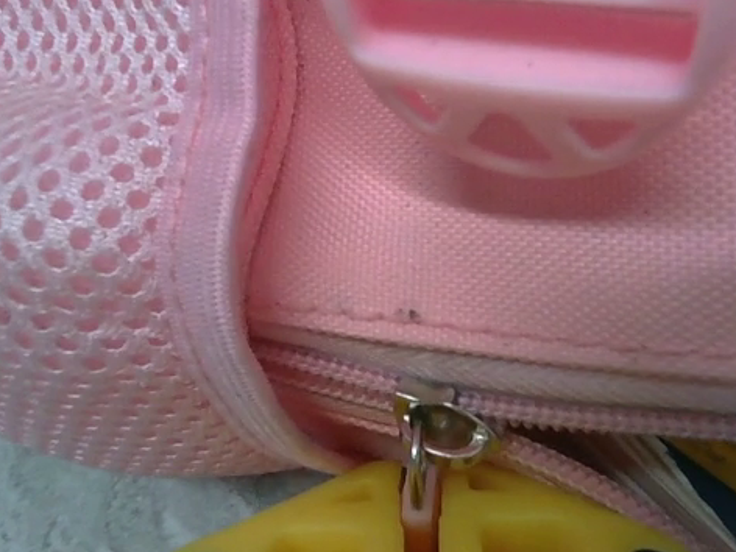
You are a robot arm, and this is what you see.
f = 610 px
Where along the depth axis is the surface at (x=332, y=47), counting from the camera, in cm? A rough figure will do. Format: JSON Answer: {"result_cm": 7}
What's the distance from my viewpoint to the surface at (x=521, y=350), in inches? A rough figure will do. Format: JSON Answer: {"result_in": 3}
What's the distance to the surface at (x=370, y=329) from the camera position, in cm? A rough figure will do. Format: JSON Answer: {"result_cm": 8}
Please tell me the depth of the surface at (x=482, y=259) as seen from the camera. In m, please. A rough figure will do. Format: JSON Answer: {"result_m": 0.07}
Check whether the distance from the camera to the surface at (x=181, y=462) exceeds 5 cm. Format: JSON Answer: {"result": true}
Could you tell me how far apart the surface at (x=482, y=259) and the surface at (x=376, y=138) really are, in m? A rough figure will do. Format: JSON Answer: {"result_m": 0.02}
